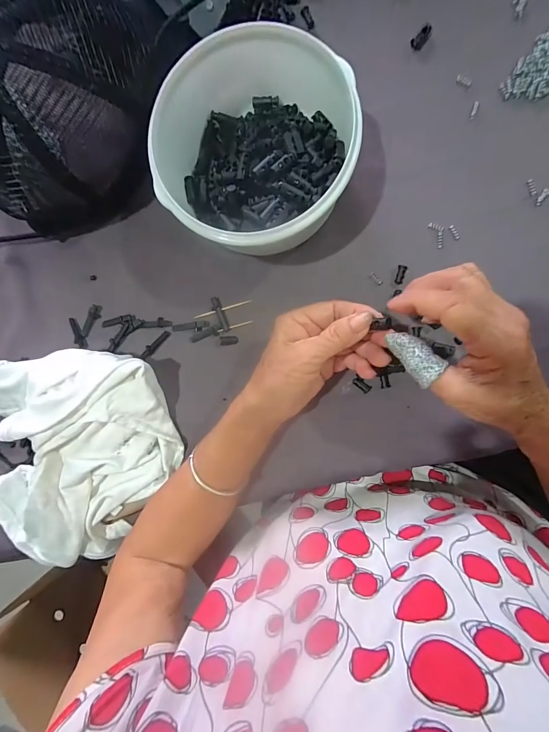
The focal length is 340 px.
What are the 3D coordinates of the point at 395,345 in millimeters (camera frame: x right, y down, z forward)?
(86, -15, 243)

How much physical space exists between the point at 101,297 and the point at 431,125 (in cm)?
37.8

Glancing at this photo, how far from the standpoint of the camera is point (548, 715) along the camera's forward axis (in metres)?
0.145

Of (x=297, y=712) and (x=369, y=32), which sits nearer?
(x=297, y=712)

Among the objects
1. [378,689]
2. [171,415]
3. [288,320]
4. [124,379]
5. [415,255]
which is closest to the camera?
[378,689]

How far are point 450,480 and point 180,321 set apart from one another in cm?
32.3

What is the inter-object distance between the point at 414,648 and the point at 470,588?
0.058 metres

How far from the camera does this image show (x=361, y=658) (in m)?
0.178

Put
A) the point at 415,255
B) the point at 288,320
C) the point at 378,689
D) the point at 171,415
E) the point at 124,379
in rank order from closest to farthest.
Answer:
1. the point at 378,689
2. the point at 288,320
3. the point at 124,379
4. the point at 171,415
5. the point at 415,255

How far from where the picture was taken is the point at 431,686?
0.154 meters

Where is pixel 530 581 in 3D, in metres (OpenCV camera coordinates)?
(0.167, 0.140, 0.221)

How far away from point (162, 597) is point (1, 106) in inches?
14.98

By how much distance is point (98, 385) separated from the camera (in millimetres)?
305

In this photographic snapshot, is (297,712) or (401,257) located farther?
(401,257)

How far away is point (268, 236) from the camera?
0.264 meters

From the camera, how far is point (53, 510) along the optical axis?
0.335 meters

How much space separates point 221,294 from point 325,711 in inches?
12.22

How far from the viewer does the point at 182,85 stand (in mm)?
268

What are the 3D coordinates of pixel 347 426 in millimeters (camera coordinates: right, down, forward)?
(70, 58, 324)

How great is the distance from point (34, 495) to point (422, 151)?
0.519 metres

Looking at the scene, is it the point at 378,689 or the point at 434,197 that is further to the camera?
the point at 434,197

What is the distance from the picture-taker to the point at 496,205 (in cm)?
32.3

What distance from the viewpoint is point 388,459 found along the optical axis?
31.7 cm
